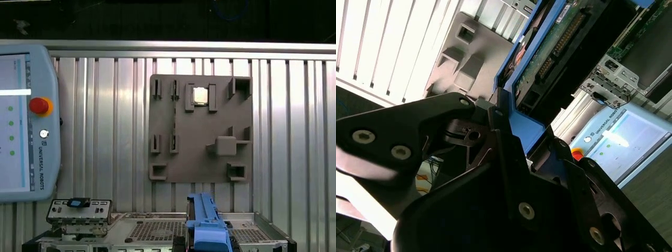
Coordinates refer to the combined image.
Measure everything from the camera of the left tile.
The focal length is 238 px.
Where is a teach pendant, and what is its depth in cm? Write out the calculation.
Location: (24, 120)
Edge pixels: (30, 44), (30, 200)
Size in the image = 200 − 44 = 156 px
Physical size ≈ 29.1 cm
Distance from the camera = focal length × physical size / size in the image = 238 × 29.1 / 156 = 44.4 cm
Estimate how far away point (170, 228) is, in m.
0.376
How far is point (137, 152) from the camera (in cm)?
48.0
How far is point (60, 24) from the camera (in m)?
1.295
